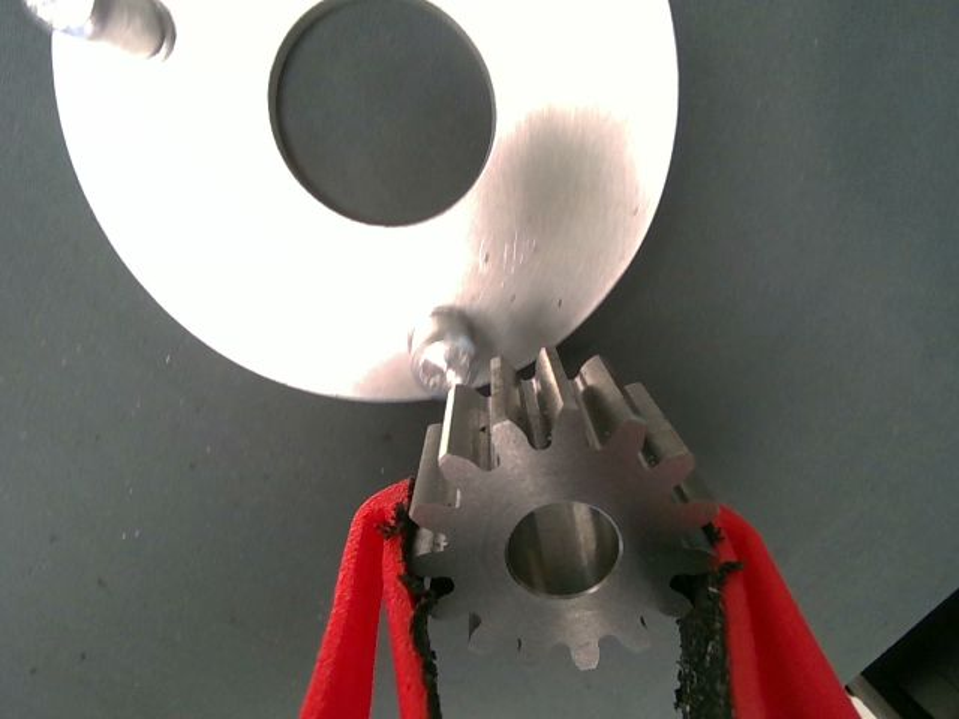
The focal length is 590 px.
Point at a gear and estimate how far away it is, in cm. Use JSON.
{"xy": [601, 501], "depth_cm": 7.5}
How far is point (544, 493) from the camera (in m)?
0.075
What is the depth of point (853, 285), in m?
0.164
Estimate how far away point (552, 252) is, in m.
0.144
